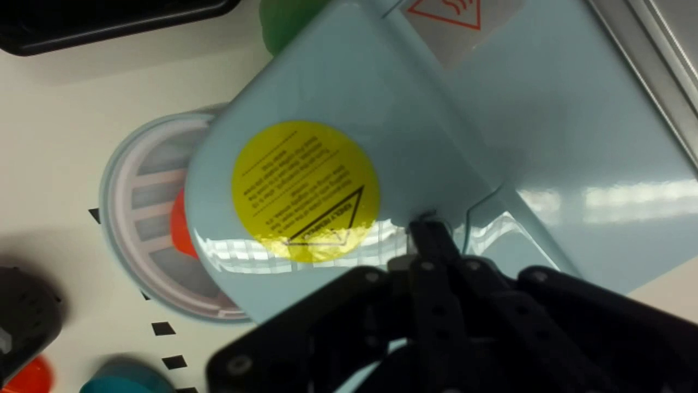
Give me the depth of the point at (465, 272).
A. 3.0 inches B. 4.9 inches C. 1.8 inches D. 8.2 inches
B
Verify: the point at (635, 73) has smaller depth from the camera than the point at (35, 77).
A. Yes B. No
A
Tell me if the point at (206, 227) is nearer to the camera than 9.4 inches.
A. Yes B. No
A
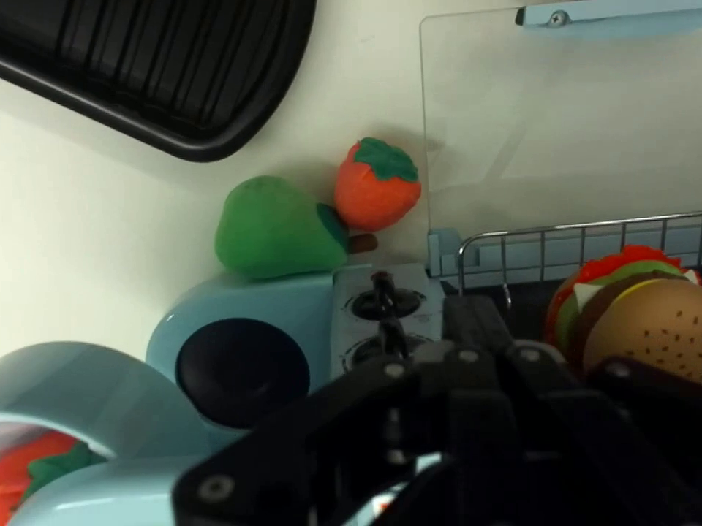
Give me the depth of the point at (627, 193).
A. 14.0 inches B. 6.6 inches
A
Verify: the point at (197, 123) has smaller depth from the camera than the point at (107, 384).
A. Yes B. No
B
Tell me if the point at (297, 126) is nearer to the camera than 30 inches.
A. Yes B. No
A
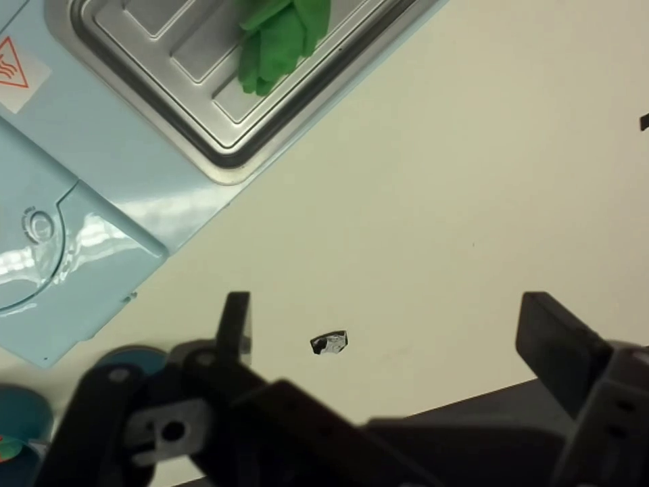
Give me the depth of the point at (34, 421).
A. 40.9 inches B. 22.5 inches
B
Verify: the point at (15, 393) has smaller depth from the camera than the point at (132, 249).
A. No B. Yes
A
Tell me if the point at (267, 184) is nearer to the camera than 10 inches.
A. Yes B. No
B
